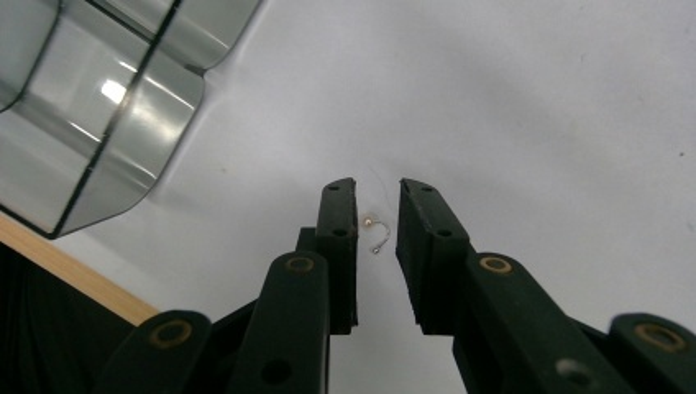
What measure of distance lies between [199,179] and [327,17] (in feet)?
0.261

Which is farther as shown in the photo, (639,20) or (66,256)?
(66,256)

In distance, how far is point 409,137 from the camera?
137 millimetres

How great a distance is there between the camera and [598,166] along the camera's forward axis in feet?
0.449

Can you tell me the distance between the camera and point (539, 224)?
0.466ft

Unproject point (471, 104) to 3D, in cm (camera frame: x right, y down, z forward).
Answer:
(4.7, -3.5, 13.4)

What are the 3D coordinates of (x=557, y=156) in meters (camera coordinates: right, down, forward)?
(0.081, -0.016, 0.137)

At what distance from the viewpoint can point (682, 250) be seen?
0.142 meters

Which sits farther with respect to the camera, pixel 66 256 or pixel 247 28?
pixel 66 256

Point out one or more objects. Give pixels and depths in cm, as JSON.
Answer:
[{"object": "pale bead", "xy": [370, 222], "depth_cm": 14.4}, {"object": "small fish hook", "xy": [378, 242], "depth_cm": 14.5}, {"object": "box", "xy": [105, 99], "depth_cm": 13.7}]

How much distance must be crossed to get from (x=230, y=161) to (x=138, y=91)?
0.044m

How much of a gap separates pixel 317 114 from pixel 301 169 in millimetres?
23

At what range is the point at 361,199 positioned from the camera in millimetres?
142

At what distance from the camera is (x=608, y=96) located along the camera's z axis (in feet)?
0.432

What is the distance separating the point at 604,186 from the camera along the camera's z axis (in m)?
0.138

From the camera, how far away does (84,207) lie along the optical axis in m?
0.107

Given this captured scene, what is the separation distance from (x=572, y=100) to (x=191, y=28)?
0.144m
